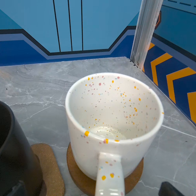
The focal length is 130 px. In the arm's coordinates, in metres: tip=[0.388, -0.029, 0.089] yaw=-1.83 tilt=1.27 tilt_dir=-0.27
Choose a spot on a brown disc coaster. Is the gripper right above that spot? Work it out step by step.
Brown disc coaster: pixel (79, 178)
Spot straight below the gripper: (93, 188)
Offset right in the picture ≈ -0.015 m
Offset up in the picture ≈ 0.033 m
Picture right, in the arm's axes = (cos(yaw), sin(yaw)) = (cos(-1.83), sin(-1.83)) = (-0.256, -0.967)
Picture up, in the arm's axes = (-sin(yaw), cos(yaw)) = (0.967, -0.256)
Move = offset right × picture right + offset up × picture up = -0.015 × (-0.256, -0.967) + 0.033 × (0.967, -0.256) = (0.036, 0.006) m
Goal = tip + move = (0.388, -0.029) + (0.036, 0.006) = (0.424, -0.023) m
Length of the move = √(0.036² + 0.006²) = 0.036 m
Lined up (within 0.02 m)? 0.036 ≥ 0.02, so no
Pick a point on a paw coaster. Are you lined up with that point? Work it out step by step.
Paw coaster: pixel (51, 172)
Spot straight below the gripper: (93, 188)
Offset right in the picture ≈ -0.053 m
Offset up in the picture ≈ 0.042 m
Picture right, in the arm's axes = (cos(yaw), sin(yaw)) = (cos(-1.83), sin(-1.83)) = (-0.256, -0.967)
Picture up, in the arm's axes = (-sin(yaw), cos(yaw)) = (0.967, -0.256)
Move = offset right × picture right + offset up × picture up = -0.053 × (-0.256, -0.967) + 0.042 × (0.967, -0.256) = (0.054, 0.040) m
Goal = tip + move = (0.388, -0.029) + (0.054, 0.040) = (0.442, 0.011) m
Length of the move = √(0.054² + 0.040²) = 0.067 m
Lined up (within 0.02 m)? 0.067 ≥ 0.02, so no
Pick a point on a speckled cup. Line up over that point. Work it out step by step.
Speckled cup: pixel (114, 122)
Spot straight below the gripper: (93, 188)
Offset right in the picture ≈ 0.033 m
Offset up in the picture ≈ 0.100 m
Picture right, in the arm's axes = (cos(yaw), sin(yaw)) = (cos(-1.83), sin(-1.83)) = (-0.256, -0.967)
Picture up, in the arm's axes = (-sin(yaw), cos(yaw)) = (0.967, -0.256)
Move = offset right × picture right + offset up × picture up = 0.033 × (-0.256, -0.967) + 0.100 × (0.967, -0.256) = (0.088, -0.058) m
Goal = tip + move = (0.388, -0.029) + (0.088, -0.058) = (0.476, -0.087) m
Length of the move = √(0.088² + (-0.058)²) = 0.105 m
Already lined up (within 0.02 m)? 0.105 ≥ 0.02, so no
